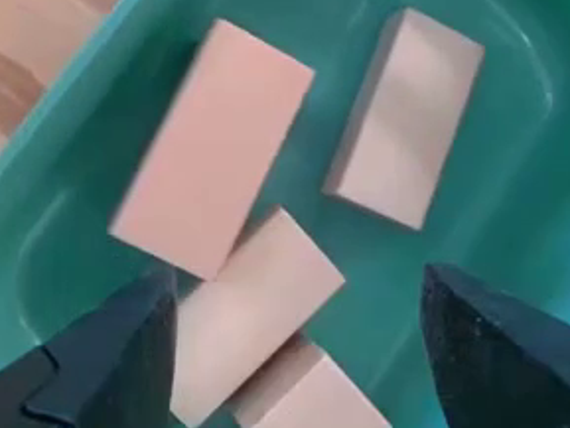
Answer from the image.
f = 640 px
true width of the pale tan block @ [243, 89]: 29 millimetres
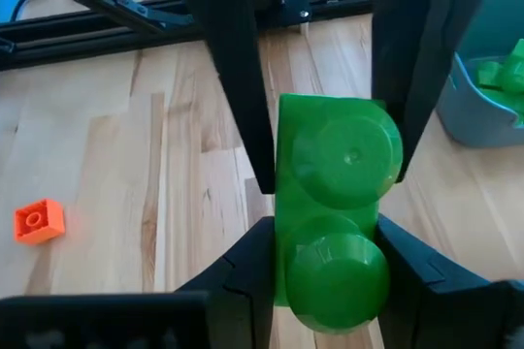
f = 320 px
true width of the green block @ [339, 158]: 29 millimetres
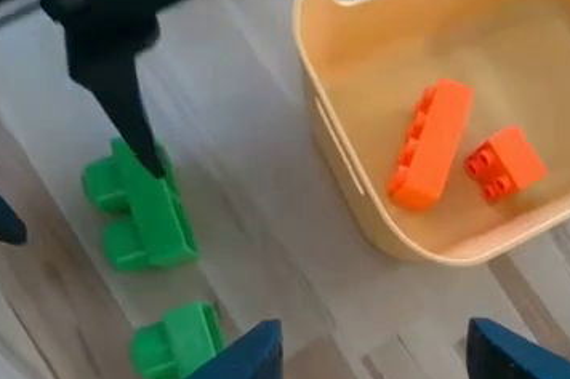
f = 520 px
true width of the long red-orange block @ [441, 109]: 27 millimetres
